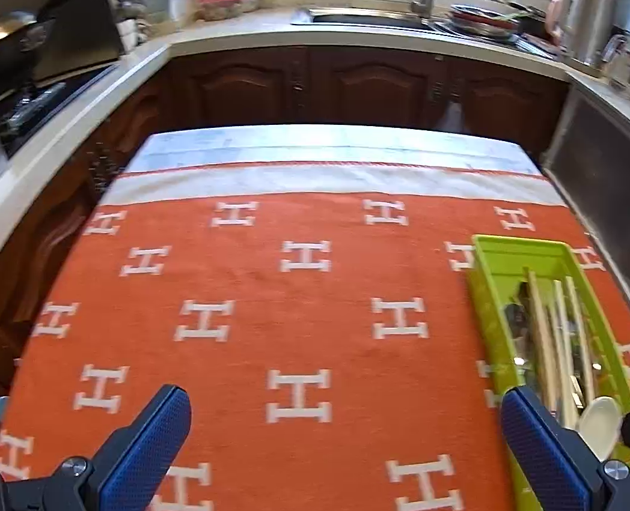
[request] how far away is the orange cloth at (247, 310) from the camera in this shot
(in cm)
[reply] Depth: 32.4 cm.
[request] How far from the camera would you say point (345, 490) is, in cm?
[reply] I'd estimate 21.4 cm.
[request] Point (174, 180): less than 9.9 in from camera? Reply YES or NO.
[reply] NO
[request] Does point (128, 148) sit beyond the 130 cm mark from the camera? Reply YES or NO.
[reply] NO
